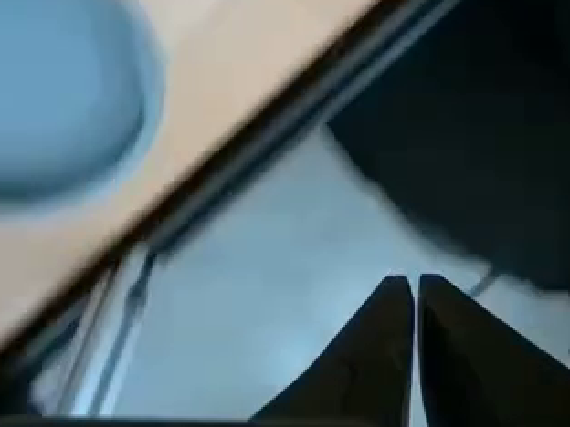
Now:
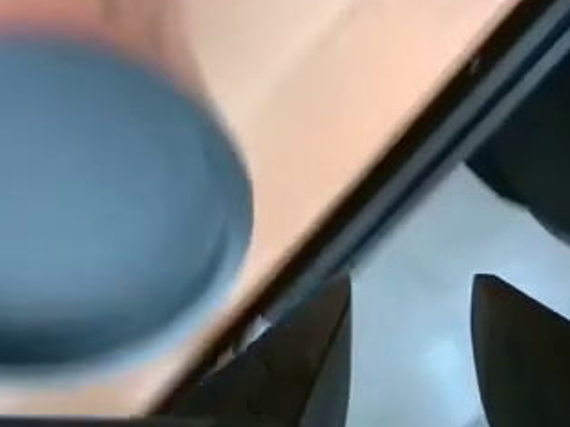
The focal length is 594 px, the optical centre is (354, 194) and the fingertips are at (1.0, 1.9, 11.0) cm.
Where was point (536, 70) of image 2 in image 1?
[389, 52]
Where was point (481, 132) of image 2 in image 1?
[342, 98]
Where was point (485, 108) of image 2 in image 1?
[346, 79]
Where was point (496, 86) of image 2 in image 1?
[357, 61]
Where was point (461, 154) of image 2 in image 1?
[323, 116]
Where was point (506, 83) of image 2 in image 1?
[366, 59]
